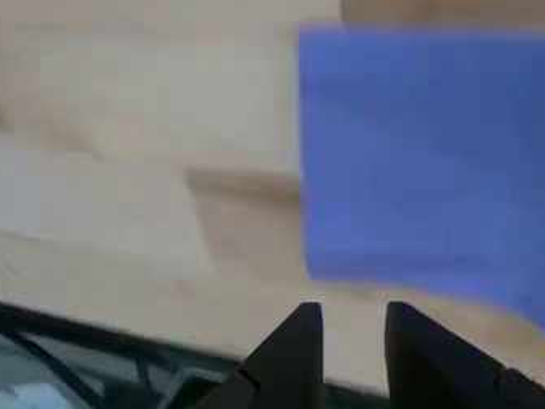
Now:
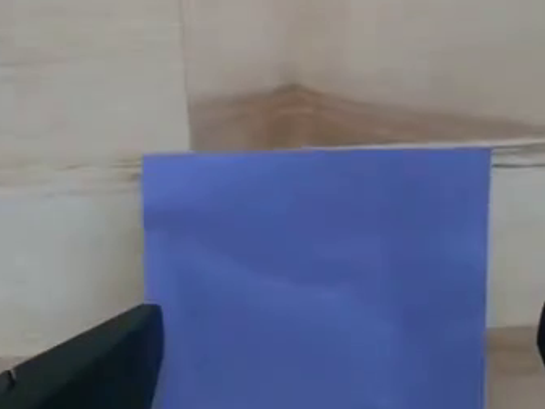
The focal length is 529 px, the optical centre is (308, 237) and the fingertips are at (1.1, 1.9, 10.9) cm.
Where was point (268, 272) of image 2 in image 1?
[399, 134]
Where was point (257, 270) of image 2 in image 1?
[390, 131]
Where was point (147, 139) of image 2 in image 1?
[301, 9]
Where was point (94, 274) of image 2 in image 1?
[266, 116]
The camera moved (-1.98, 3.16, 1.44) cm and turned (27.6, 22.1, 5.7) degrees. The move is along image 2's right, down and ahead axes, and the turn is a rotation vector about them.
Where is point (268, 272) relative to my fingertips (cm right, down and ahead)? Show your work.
Same point in image 1: (399, 134)
Lens distortion: small
With the camera's turn undone = (399, 134) rotated by (-27.6, -22.1, -5.7) degrees = (190, 400)
Parallax in y = 400 − 272 = 128 px
Pixels from centre = 400 − 237 = 163 px
Depth = (focal length × move down − pixels from centre × move ahead) ÷ parallax = (529 × 3.16 − 163 × 1.44) ÷ 128 = (1671.64 − 234.72) ÷ 128 = 1436.92 ÷ 128 = 11.2 cm
Right of the camera = (x − centre x) × depth ÷ focal length = (268 − 308) × 11.2 ÷ 529 = -0.8 cm
Down from the camera = (y − centre y) × depth ÷ focal length = (272 − 237) × 11.2 ÷ 529 = 0.7 cm
From the fingertips = (right, down, depth) − fingertips = (-0.8, 0.7, 11.2) − (1.1, 1.9, 10.9) = (-1.9, -1.2, 0.3) cm
Between the fingers? maybe
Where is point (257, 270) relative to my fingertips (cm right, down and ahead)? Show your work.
Same point in image 1: (390, 131)
Lens distortion: small
With the camera's turn undone = (390, 131) rotated by (-27.6, -22.1, -5.7) degrees = (181, 398)
Parallax in y = 398 − 270 = 128 px
Pixels from centre = 398 − 237 = 161 px
Depth = (focal length × move down − pixels from centre × move ahead) ÷ parallax = (529 × 3.16 − 161 × 1.44) ÷ 128 = (1671.64 − 231.84) ÷ 128 = 1439.8 ÷ 128 = 11.2 cm
Right of the camera = (x − centre x) × depth ÷ focal length = (257 − 308) × 11.2 ÷ 529 = -1.1 cm
Down from the camera = (y − centre y) × depth ÷ focal length = (270 − 237) × 11.2 ÷ 529 = 0.7 cm
From the fingertips = (right, down, depth) − fingertips = (-1.1, 0.7, 11.2) − (1.1, 1.9, 10.9) = (-2.2, -1.2, 0.3) cm
Between the fingers? maybe
